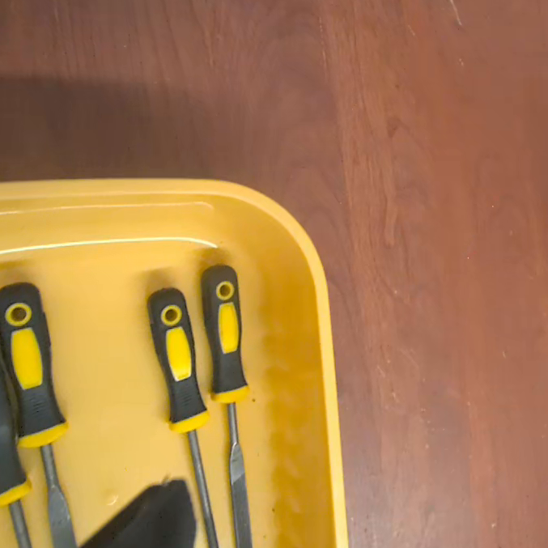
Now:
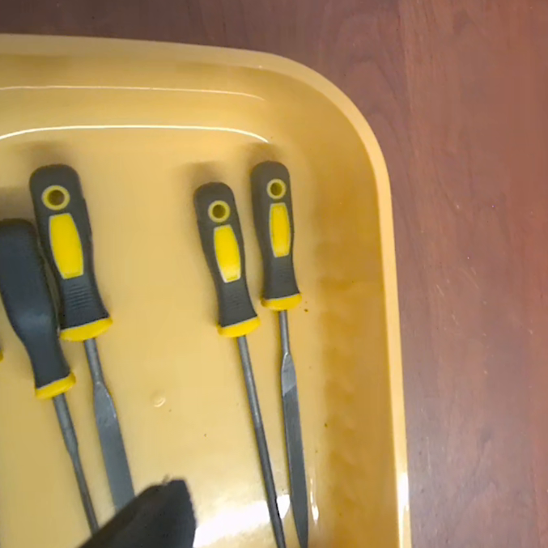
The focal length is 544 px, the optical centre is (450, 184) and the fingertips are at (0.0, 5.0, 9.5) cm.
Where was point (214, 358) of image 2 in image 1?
[165, 452]
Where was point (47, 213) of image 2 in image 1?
[9, 329]
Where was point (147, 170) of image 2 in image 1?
[104, 280]
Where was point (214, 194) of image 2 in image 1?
[166, 300]
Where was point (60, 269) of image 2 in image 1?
[20, 381]
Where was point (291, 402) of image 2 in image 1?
[240, 490]
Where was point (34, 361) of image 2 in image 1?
out of view
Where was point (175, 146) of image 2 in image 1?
[130, 257]
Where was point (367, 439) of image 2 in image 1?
[314, 522]
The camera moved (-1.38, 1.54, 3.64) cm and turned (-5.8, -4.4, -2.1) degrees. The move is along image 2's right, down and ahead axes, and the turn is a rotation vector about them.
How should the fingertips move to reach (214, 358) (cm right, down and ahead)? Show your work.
Same point in image 1: (165, 452)
Lens distortion: small, but non-square pixels can throw off triangulation
Depth ≈ 24.0 cm
Right of the camera ≈ -10.4 cm
Down from the camera ≈ 7.2 cm
Offset = (right, down, depth) − fingertips = (-10.4, 7.2, 24.0) − (0.0, 5.0, 9.5) = (-10.4, 2.2, 14.5) cm
If I closed now, would that point be between the fingertips? no
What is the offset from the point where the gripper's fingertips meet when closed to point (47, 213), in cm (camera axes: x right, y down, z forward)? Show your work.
Same point in image 1: (9, 329)
Lens distortion: small, but non-square pixels can throw off triangulation
Depth ≈ 19.9 cm
Right of the camera = (x − centre x) × depth / focal length = (47 − 450) × 19.9 / 544 = -14.7 cm
Down from the camera = (y − centre y) × depth / focal length = (213 − 184) × 19.9 / 544 = 1.1 cm
Offset = (right, down, depth) − fingertips = (-14.7, 1.1, 19.9) − (0.0, 5.0, 9.5) = (-14.7, -3.9, 10.4) cm
If I closed now, would that point be between the fingertips? no
